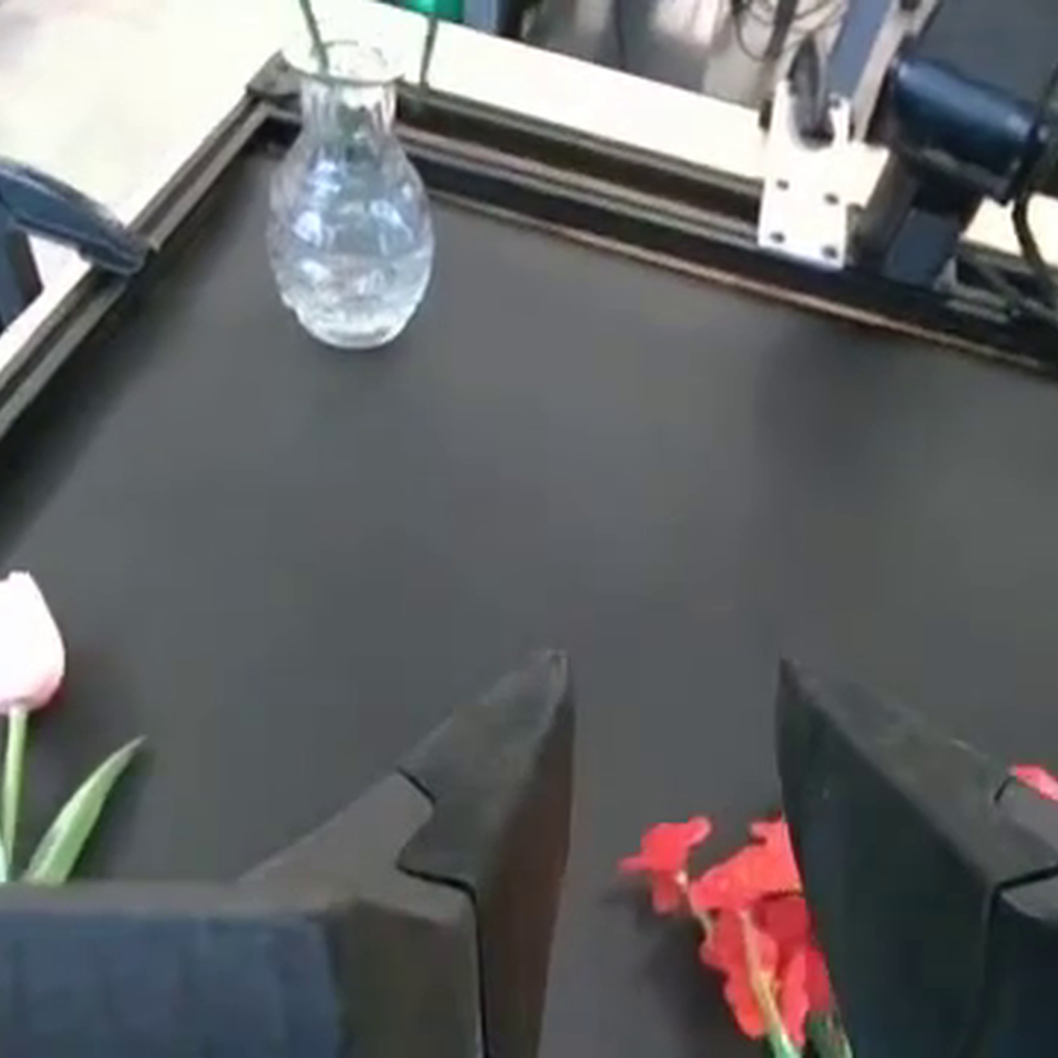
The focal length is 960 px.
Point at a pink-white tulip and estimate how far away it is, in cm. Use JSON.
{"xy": [10, 645], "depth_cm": 30.7}
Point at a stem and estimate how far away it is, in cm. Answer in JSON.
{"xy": [16, 718], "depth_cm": 30.8}
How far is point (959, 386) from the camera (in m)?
0.509
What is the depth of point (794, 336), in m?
0.508
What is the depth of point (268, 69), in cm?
54.3
